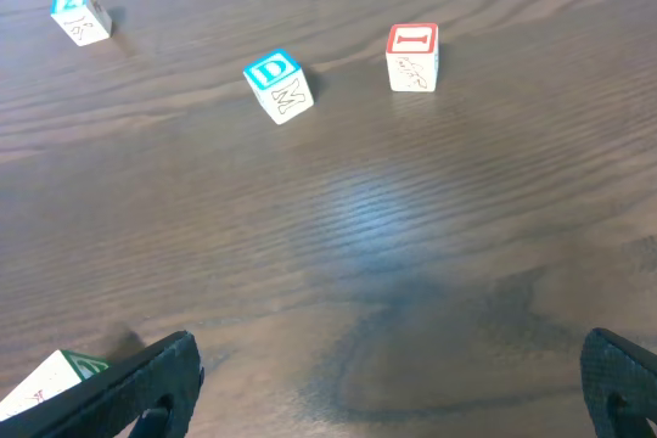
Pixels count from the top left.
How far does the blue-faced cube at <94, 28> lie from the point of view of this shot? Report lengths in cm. Looking through the camera, the blue-faced cube at <94, 28> is about 34.0 centimeters away.
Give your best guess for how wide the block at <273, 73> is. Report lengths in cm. The block at <273, 73> is roughly 3.2 centimeters across.
